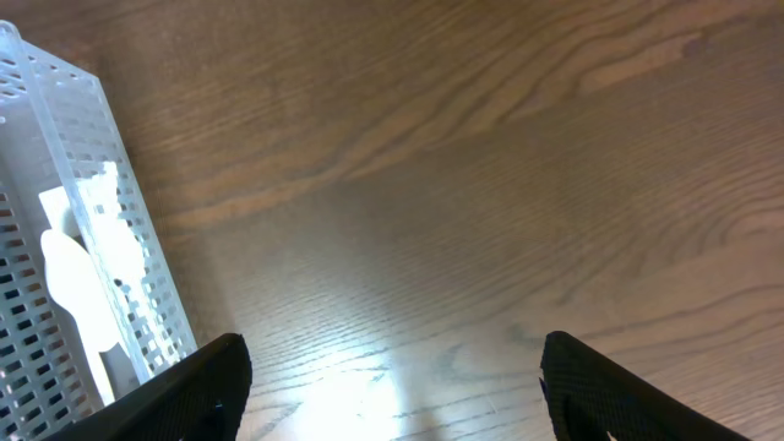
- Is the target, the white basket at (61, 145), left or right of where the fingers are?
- left
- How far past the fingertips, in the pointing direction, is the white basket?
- 18.7 cm
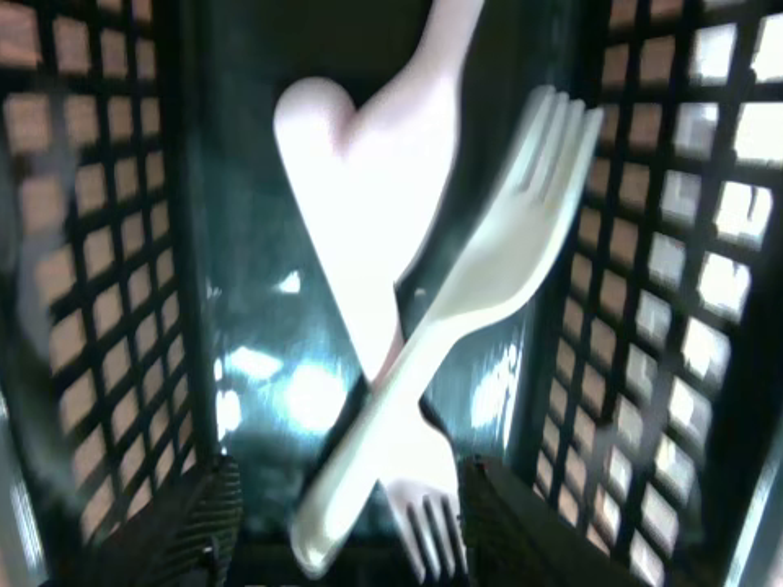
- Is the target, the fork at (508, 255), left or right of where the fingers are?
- right
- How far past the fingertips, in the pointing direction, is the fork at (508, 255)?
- 6.5 cm
